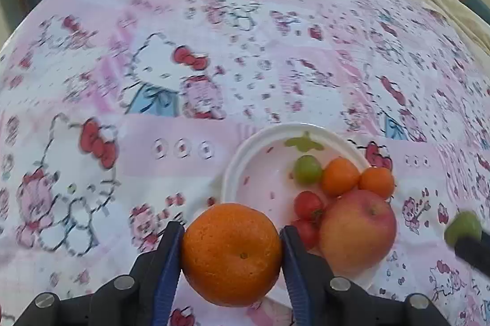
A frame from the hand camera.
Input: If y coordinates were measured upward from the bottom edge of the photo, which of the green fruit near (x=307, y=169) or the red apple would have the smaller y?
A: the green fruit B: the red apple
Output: B: the red apple
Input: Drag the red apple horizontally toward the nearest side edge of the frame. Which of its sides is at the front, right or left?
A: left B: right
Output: B: right
